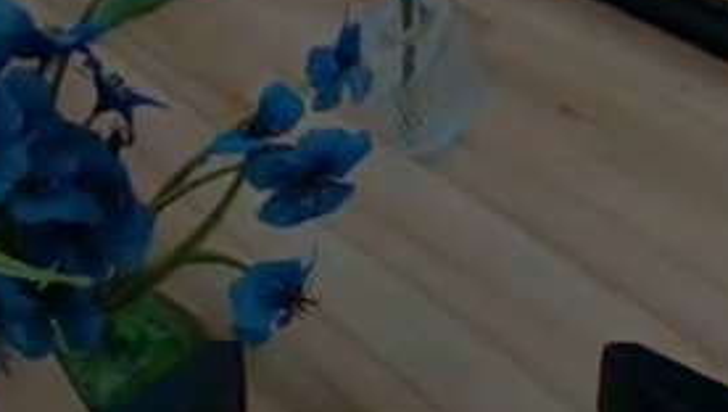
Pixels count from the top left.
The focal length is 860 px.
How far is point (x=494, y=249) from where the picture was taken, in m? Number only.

0.431

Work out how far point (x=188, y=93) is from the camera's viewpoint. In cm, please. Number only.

53.2

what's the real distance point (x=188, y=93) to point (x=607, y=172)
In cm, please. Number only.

25.7

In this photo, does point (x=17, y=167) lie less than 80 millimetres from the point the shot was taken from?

no

